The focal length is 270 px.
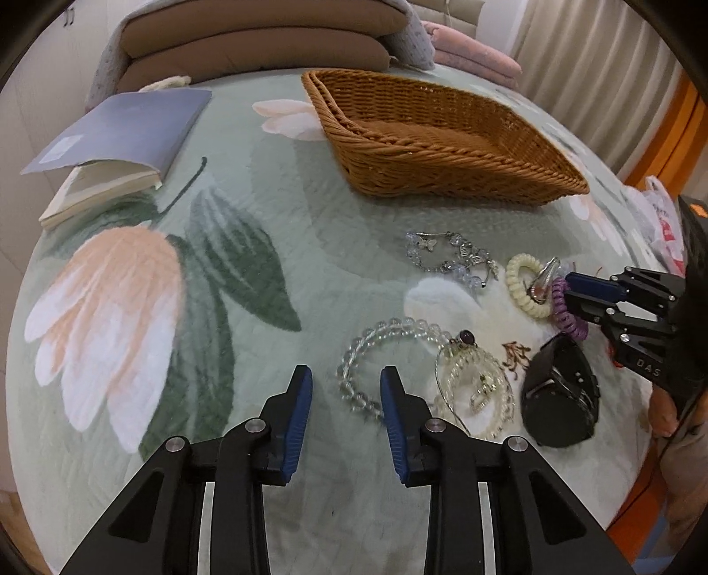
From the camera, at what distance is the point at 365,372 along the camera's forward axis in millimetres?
132

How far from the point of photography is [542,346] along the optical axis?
0.154 meters

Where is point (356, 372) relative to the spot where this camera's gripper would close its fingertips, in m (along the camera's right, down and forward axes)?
(0.004, -0.001, 0.001)

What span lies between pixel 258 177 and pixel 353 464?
0.208m

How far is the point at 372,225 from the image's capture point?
18.3 cm

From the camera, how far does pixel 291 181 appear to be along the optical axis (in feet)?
0.646

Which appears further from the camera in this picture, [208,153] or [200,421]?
[208,153]

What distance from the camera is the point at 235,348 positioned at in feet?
0.422

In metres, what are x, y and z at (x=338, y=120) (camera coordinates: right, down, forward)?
(-0.006, -0.112, 0.140)

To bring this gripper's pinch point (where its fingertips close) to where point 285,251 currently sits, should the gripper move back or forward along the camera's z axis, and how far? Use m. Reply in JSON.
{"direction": "forward", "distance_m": 0.031}

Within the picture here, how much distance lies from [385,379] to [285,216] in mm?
126

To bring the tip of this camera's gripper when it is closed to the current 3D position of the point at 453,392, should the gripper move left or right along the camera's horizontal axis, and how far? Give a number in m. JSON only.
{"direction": "right", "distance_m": 0.056}

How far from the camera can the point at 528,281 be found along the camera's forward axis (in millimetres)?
181

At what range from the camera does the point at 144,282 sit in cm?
13.7

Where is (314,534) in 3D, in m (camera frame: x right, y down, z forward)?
(-0.015, 0.105, 0.089)

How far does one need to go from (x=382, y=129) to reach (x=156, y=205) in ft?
0.741

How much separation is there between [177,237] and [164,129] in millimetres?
165

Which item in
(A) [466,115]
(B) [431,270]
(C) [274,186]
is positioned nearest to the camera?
(B) [431,270]

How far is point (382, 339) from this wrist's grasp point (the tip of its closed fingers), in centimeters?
2.7

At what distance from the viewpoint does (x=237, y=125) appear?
9.60 inches

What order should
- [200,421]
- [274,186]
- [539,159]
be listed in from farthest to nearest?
[539,159]
[274,186]
[200,421]

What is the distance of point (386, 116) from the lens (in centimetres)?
25.5

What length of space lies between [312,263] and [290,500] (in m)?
0.128

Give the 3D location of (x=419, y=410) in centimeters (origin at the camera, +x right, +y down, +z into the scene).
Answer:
(2.4, 3.6, 8.5)

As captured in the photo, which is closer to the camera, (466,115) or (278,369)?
(278,369)

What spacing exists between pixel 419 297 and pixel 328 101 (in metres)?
0.149

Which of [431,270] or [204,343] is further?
[431,270]
